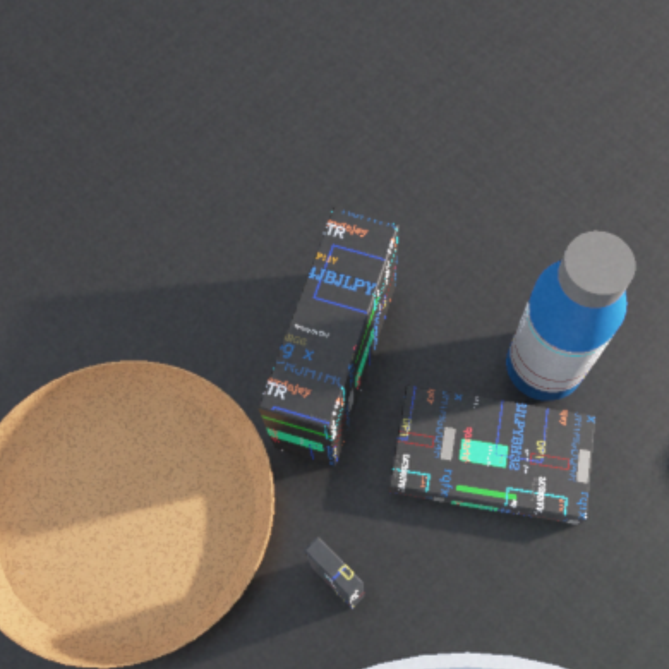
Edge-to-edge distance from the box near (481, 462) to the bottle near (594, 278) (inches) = 0.4
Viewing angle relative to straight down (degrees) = 24
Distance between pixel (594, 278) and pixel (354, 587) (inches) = 6.5
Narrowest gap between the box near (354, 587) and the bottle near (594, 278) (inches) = 5.4
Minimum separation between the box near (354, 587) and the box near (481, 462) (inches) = 1.8
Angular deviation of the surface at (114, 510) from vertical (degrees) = 90
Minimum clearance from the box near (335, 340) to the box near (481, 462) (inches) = 0.9
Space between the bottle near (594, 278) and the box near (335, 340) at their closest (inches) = 2.8
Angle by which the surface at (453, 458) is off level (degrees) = 0
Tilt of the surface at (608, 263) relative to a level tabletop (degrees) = 0
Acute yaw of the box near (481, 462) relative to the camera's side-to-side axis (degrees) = 11
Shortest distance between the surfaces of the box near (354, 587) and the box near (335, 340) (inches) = 1.8
